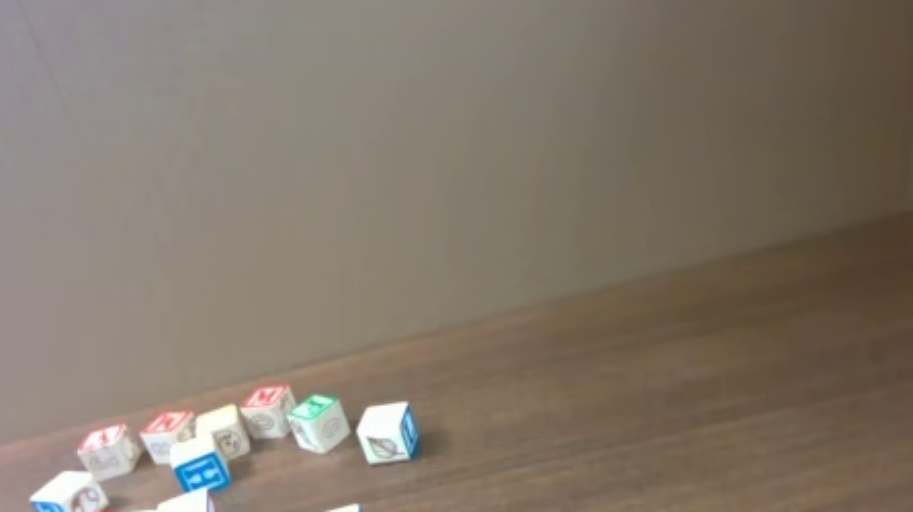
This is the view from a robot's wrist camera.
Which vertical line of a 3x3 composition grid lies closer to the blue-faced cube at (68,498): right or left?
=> Left.
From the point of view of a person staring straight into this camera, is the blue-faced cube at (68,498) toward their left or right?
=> Right.
